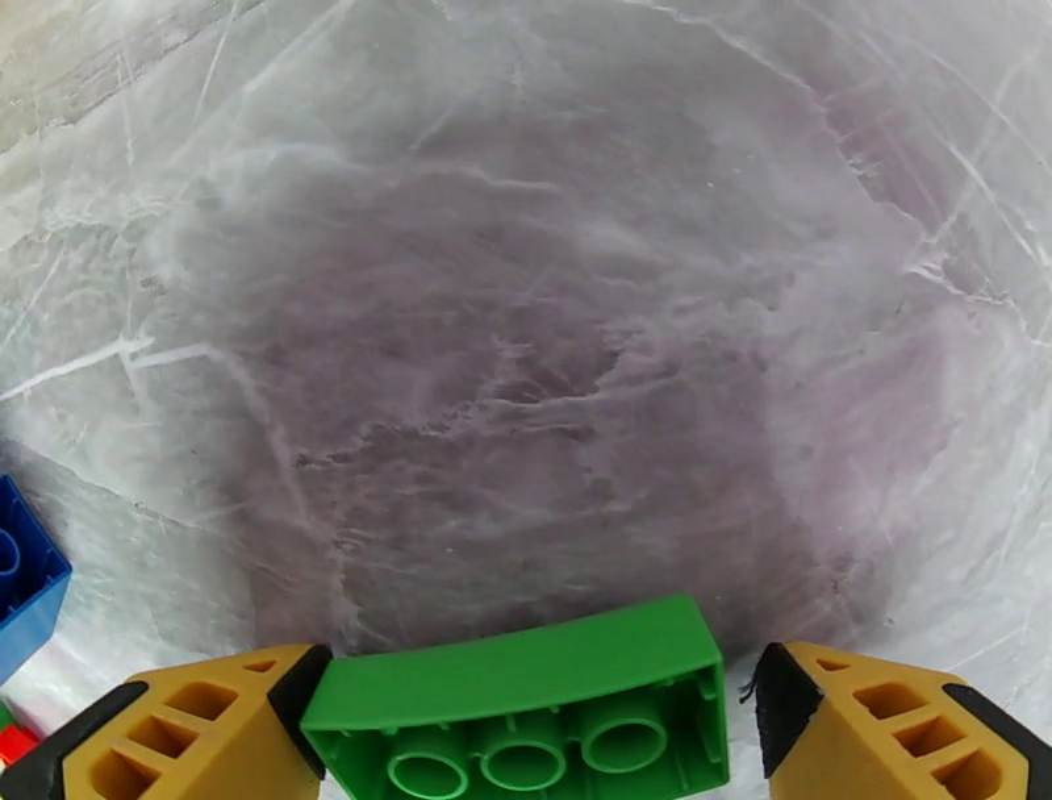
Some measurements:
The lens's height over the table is 3 inches.
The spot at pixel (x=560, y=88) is 0 inches above the table.
